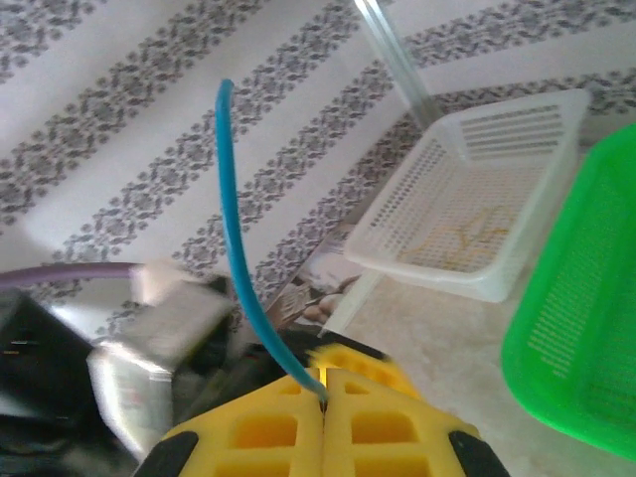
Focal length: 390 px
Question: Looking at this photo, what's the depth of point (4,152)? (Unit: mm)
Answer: 542

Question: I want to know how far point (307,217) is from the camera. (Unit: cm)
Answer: 79.1

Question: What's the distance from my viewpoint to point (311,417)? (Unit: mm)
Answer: 68

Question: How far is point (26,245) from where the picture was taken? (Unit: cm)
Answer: 58.0

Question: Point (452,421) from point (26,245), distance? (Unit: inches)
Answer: 27.2

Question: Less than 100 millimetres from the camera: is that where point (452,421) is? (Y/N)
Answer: Y

